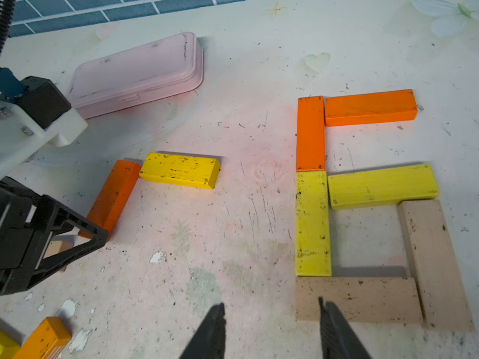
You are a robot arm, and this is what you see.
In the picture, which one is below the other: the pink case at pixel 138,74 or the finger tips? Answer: the finger tips
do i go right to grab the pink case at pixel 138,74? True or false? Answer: false
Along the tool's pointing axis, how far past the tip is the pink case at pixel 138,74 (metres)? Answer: 0.299 metres
